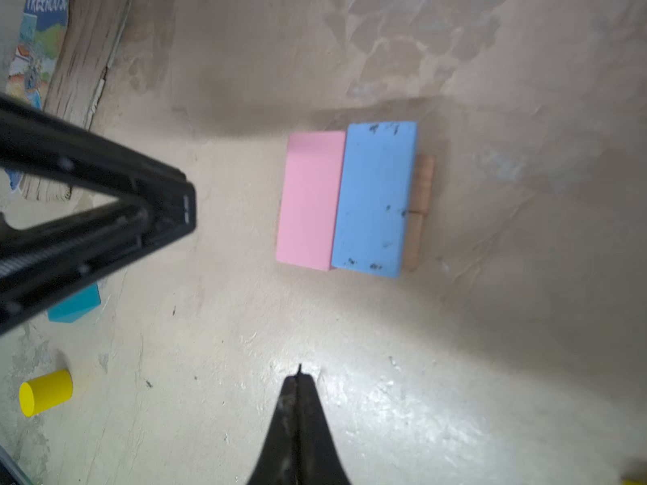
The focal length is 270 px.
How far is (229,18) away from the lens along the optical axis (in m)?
0.181

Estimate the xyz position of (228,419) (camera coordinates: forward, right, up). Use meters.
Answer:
(0.184, -0.066, -0.114)

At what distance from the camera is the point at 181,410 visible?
20.0 cm

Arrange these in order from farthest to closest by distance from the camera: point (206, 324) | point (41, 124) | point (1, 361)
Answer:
1. point (1, 361)
2. point (206, 324)
3. point (41, 124)

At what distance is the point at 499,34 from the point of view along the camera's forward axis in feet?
0.423

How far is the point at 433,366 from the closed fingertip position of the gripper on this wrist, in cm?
7.8

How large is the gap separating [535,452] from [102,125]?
0.364 m

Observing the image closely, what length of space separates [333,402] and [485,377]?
0.078 meters

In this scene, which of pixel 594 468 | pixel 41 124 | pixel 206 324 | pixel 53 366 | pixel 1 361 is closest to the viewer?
pixel 41 124

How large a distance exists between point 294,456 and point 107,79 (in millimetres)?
316

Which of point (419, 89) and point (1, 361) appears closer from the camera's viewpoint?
point (419, 89)

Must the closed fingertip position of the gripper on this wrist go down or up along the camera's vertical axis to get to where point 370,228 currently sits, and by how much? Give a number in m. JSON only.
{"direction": "up", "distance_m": 0.055}

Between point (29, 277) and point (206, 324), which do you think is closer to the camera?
point (29, 277)

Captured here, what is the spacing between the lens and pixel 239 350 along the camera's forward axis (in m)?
0.180

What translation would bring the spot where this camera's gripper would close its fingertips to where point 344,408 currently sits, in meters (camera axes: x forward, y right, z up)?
(0.061, 0.021, -0.037)

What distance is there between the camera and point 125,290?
22.3 centimetres

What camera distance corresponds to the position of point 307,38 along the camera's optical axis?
16.1 centimetres

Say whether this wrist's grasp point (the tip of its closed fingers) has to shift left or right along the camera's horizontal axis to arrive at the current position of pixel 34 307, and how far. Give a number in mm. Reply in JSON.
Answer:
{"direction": "left", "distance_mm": 61}

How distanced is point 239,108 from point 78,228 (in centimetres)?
13.9

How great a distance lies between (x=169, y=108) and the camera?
0.202 metres

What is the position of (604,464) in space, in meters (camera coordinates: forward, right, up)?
(0.119, 0.109, -0.082)

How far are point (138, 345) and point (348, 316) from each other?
0.186 m

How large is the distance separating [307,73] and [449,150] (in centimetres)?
9.1

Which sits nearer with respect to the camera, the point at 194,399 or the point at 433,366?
the point at 433,366

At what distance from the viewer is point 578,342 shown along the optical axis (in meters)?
0.121

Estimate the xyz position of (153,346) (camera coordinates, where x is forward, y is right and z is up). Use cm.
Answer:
(21.0, -13.8, -7.9)

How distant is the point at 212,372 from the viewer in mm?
188
